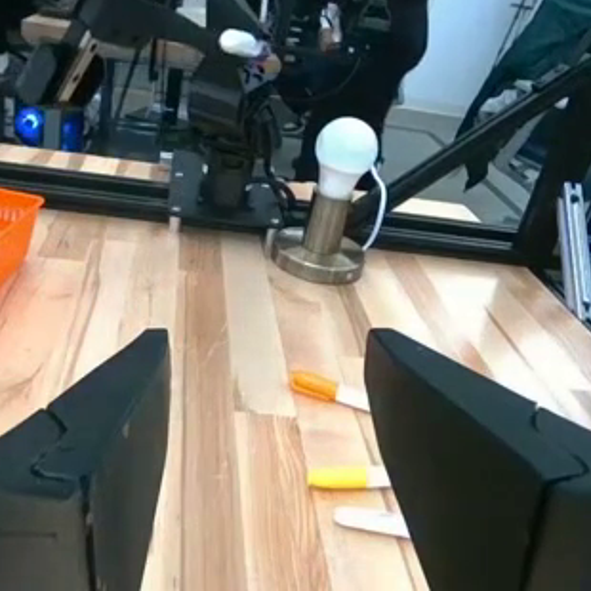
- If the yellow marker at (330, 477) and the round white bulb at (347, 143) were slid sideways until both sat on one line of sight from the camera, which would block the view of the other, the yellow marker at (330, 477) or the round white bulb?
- the yellow marker
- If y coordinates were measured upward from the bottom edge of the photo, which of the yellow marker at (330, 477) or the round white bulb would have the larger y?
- the round white bulb
